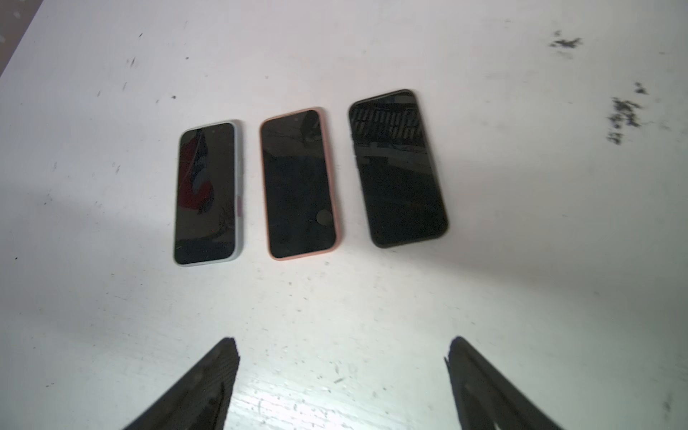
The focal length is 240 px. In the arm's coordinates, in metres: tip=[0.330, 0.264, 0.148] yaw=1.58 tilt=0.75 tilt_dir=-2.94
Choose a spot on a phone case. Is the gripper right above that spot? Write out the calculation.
Phone case: pixel (321, 114)
Going straight down, the gripper lands at: (366, 310)
Gap right in the image ≈ -0.044 m
Gap up in the image ≈ 0.194 m
Image right, in the arm's axes = (cos(yaw), sin(yaw)) = (cos(1.58), sin(1.58)) = (-0.009, 1.000)
Image up, in the arm's axes = (-sin(yaw), cos(yaw)) = (-1.000, -0.009)
Move = gap right × image right + gap up × image up = -0.044 × (-0.009, 1.000) + 0.194 × (-1.000, -0.009) = (-0.194, -0.046) m
Target = tip + move = (0.330, 0.264) + (-0.194, -0.046) = (0.136, 0.218) m
Length of the move = √((-0.194)² + (-0.046)²) = 0.199 m
Lined up (within 0.02 m)? 0.199 ≥ 0.02, so no
